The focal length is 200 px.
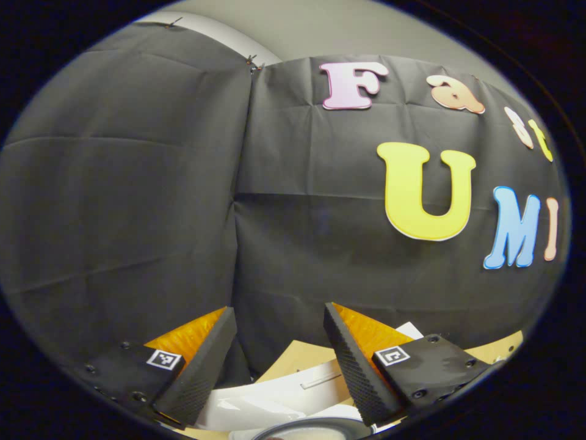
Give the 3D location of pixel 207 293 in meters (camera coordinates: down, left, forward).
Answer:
(0.336, 0.333, 0.672)

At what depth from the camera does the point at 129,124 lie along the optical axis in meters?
0.338

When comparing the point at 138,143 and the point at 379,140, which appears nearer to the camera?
the point at 138,143

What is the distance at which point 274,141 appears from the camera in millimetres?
733

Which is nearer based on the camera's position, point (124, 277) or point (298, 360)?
point (124, 277)

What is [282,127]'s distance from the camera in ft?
2.371

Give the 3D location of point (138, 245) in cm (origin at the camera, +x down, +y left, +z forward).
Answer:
(8.4, 44.5, 43.2)

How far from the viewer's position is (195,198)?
0.607 meters

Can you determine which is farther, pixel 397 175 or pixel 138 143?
pixel 397 175

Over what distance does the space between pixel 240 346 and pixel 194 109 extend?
124.4cm

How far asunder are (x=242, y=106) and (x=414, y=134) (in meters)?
0.734

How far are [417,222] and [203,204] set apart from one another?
712mm

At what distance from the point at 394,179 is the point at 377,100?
364 millimetres

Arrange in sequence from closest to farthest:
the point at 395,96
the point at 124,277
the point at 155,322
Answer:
1. the point at 124,277
2. the point at 155,322
3. the point at 395,96

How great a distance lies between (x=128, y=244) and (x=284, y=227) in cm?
52.7

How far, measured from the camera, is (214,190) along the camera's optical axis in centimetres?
68.0

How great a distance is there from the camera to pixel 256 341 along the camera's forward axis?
29.57 inches

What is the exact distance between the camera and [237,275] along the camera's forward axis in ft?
2.523

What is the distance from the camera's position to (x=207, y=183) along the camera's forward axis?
649mm

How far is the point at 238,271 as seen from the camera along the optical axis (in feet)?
2.513

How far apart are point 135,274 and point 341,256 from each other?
0.649 meters

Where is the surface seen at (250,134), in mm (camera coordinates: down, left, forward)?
(-432, 181, 777)

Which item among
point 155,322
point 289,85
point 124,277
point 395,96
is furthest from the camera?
point 289,85
